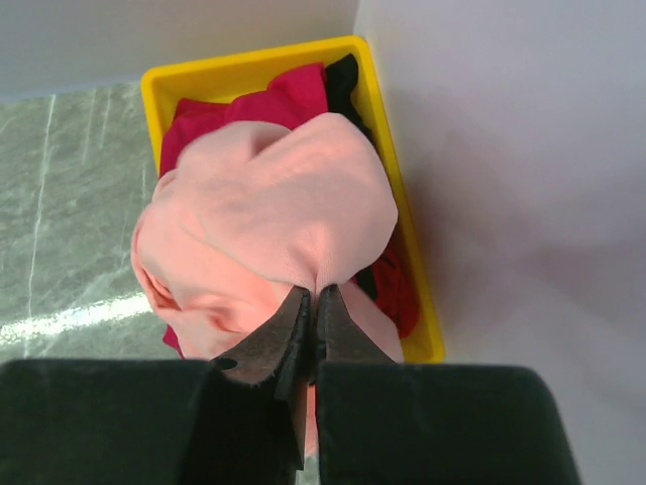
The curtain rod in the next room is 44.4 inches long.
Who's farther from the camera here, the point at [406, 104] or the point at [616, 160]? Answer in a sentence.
It's the point at [406, 104].
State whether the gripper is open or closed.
Closed on pink fabric
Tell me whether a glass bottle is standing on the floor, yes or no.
No, there is no glass bottle standing on the floor.
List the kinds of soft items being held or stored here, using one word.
Cloths
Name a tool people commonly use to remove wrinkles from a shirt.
People commonly use an iron to remove wrinkles from a shirt.
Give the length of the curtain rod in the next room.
The curtain rod is 44.4 inches long.
